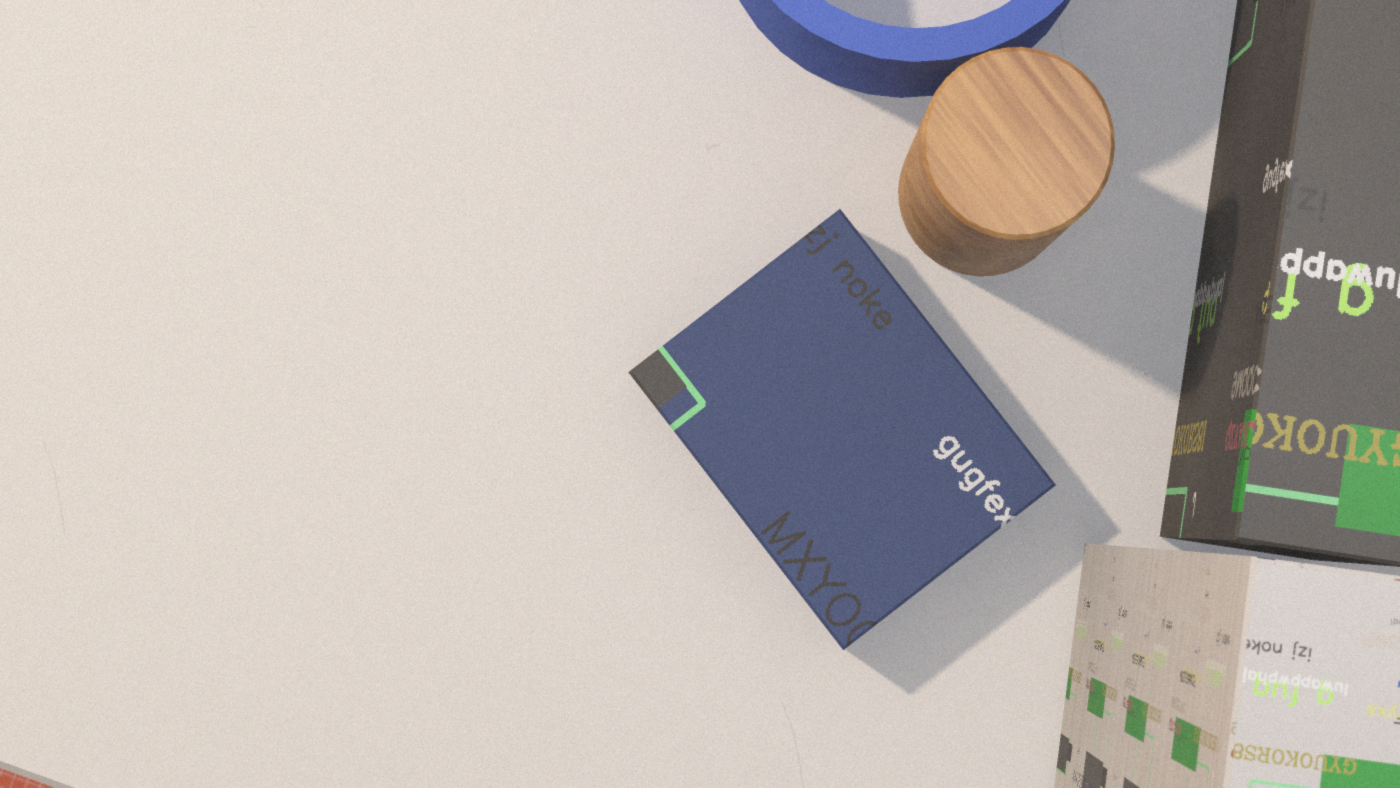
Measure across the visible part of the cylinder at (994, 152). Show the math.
True size: about 4.0 cm
Opposite edges: (937, 90), (1065, 230)
Apparent size = sqrt((1065 - 937)^2 + (230 - 90)^2) = 190 px
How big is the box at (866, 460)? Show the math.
True size: about 8.1 cm
Opposite edges: (734, 290), (949, 567)
Apparent size = sqrt((949 - 734)^2 + (567 - 290)^2) = 351 px
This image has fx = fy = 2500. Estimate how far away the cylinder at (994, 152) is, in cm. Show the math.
Distance = focal length * true size / apparent size = 2500 * 4.0 / 190 = 52.6 cm
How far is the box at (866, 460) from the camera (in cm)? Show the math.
Distance = focal length * true size / apparent size = 2500 * 8.1 / 351 = 57.7 cm
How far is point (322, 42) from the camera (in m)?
0.606
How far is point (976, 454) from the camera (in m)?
0.577
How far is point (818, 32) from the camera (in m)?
0.556
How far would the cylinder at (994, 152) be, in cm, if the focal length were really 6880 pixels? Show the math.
Distance = focal length * true size / apparent size = 6880 * 4.0 / 190 = 144.8 cm
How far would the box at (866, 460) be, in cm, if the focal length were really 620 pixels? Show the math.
Distance = focal length * true size / apparent size = 620 * 8.1 / 351 = 14.3 cm
